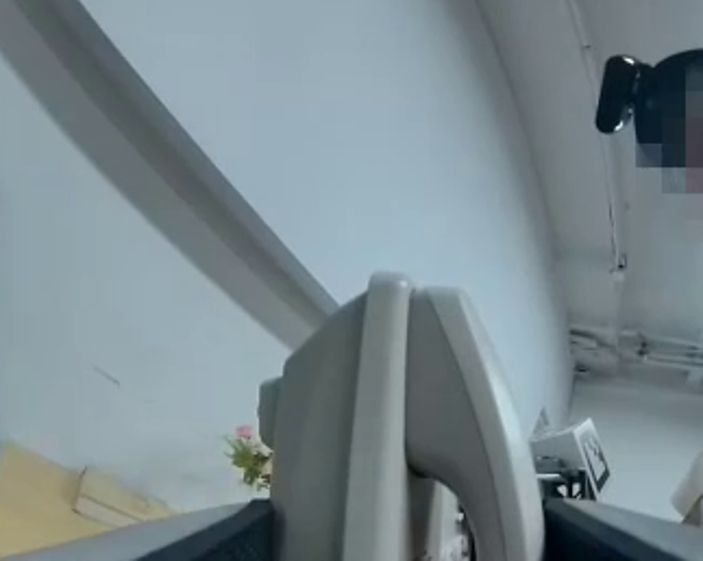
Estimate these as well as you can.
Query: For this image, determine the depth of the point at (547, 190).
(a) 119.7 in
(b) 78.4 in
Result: b
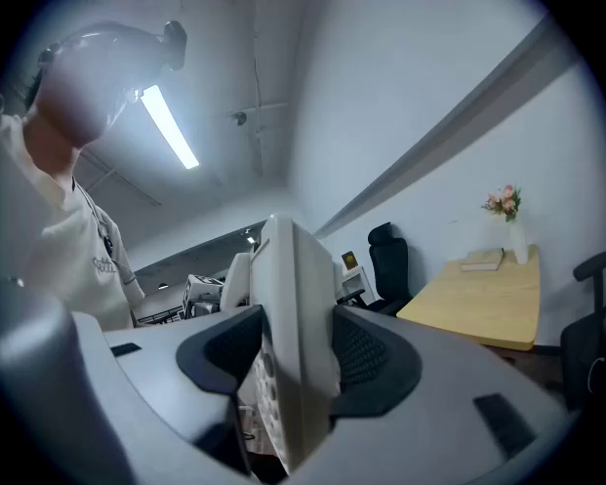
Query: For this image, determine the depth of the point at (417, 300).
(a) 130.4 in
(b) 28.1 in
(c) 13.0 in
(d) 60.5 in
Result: b
